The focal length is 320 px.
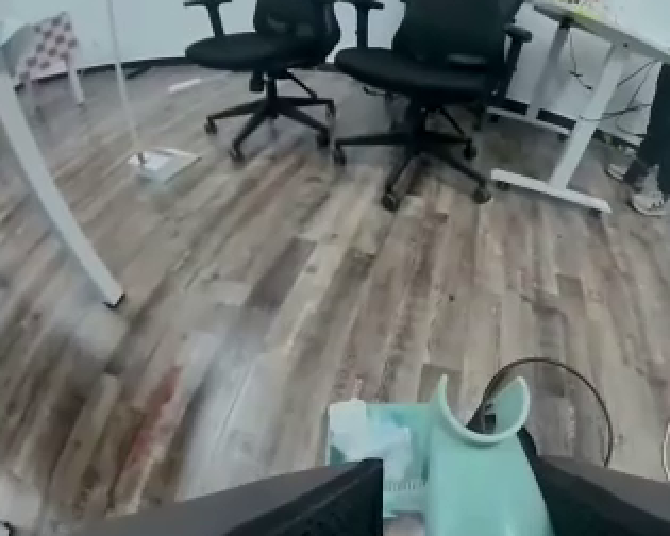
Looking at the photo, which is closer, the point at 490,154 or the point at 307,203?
the point at 307,203

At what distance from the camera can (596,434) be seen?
0.541 meters

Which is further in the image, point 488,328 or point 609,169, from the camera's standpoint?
point 609,169

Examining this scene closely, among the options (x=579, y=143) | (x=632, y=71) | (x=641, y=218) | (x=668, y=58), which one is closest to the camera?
(x=668, y=58)

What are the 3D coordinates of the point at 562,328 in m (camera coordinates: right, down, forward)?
(0.651, 0.171, 0.760)

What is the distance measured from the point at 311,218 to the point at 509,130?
1430 mm

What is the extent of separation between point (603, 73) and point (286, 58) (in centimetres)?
117.8

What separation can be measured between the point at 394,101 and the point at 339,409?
1878mm

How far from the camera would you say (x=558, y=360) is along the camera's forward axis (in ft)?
2.279

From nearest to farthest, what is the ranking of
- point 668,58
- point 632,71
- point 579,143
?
point 668,58 → point 579,143 → point 632,71

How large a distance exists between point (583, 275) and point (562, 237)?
20.7cm

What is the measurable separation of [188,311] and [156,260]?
0.264 metres

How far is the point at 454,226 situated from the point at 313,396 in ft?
2.440

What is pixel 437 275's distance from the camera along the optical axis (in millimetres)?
926

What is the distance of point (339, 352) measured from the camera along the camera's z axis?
0.782m

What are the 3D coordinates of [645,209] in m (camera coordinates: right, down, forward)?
(1.568, -0.371, 1.157)

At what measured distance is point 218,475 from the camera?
61.1 centimetres

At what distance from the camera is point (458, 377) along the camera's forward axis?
27.52 inches

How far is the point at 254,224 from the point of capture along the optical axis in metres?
1.129

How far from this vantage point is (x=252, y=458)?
629mm

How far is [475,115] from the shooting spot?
1722mm

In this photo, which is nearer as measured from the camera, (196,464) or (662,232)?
(196,464)

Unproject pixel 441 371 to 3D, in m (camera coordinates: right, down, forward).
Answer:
(0.246, 0.250, 0.716)
